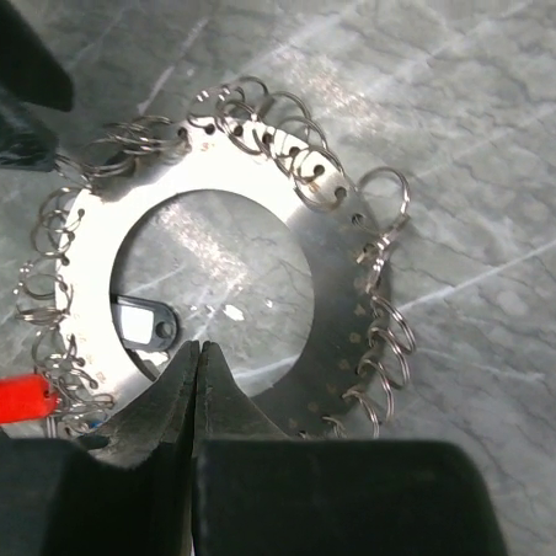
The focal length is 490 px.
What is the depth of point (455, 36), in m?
0.157
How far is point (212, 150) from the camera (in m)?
0.189
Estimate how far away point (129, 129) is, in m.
0.202
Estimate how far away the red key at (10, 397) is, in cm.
22.8
